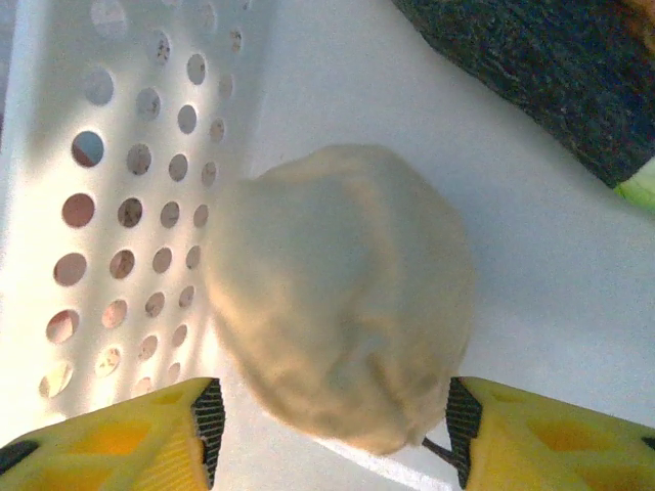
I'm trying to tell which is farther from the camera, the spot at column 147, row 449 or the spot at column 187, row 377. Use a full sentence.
Of the spot at column 147, row 449 and the spot at column 187, row 377, the one sitting further away is the spot at column 187, row 377.
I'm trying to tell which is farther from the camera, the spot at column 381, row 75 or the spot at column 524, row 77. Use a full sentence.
Of the spot at column 381, row 75 and the spot at column 524, row 77, the one sitting further away is the spot at column 381, row 75.
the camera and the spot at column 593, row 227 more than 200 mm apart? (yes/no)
No.
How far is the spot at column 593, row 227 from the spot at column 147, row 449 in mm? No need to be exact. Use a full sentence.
The segment joining the spot at column 593, row 227 and the spot at column 147, row 449 has a length of 130 mm.
